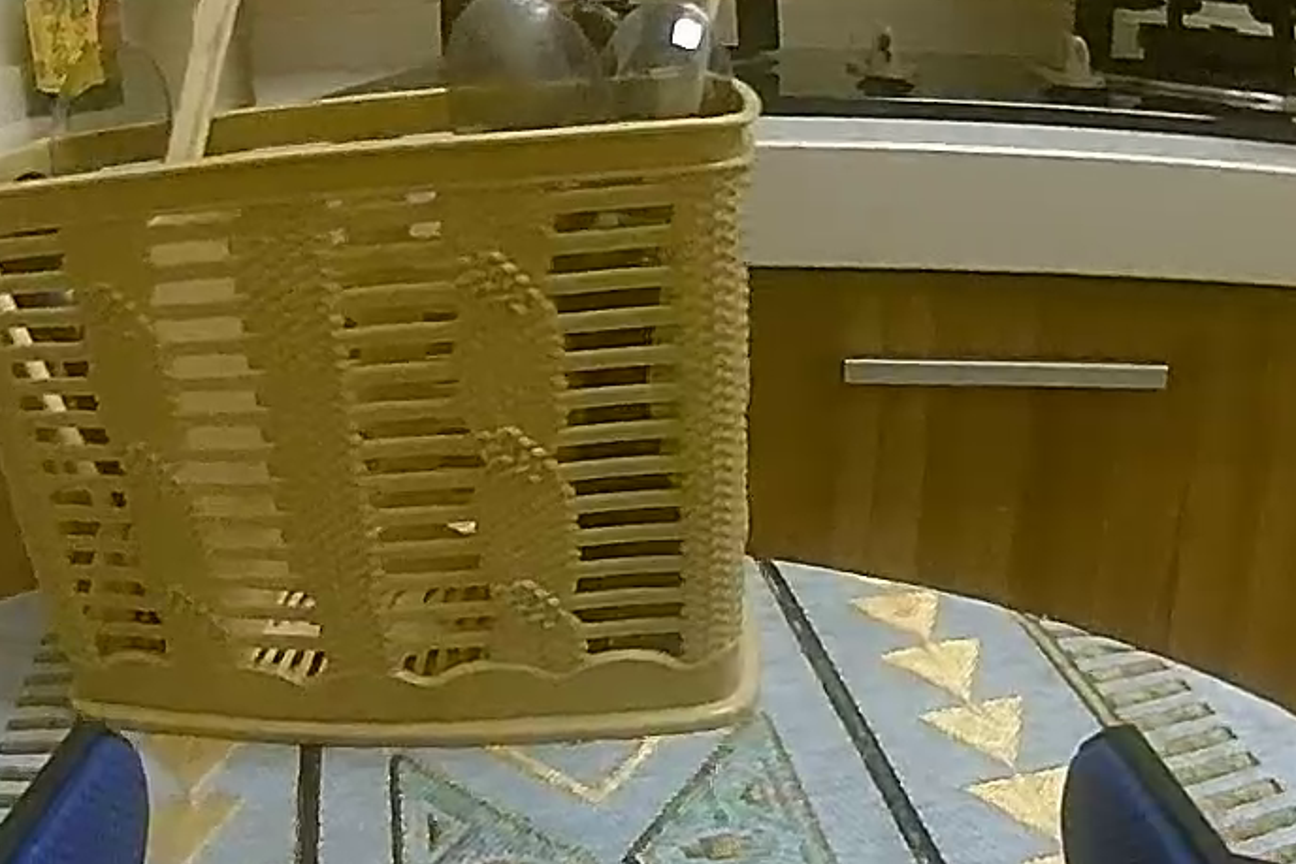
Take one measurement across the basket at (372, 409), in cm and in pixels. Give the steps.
Actual size ≈ 16.6 cm
Edges: (344, 98), (369, 739)
Size in the image = sqrt((369 - 344)^2 + (739 - 98)^2) = 641 px
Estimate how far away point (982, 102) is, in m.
0.514
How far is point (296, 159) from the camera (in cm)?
21.9
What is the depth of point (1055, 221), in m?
0.442
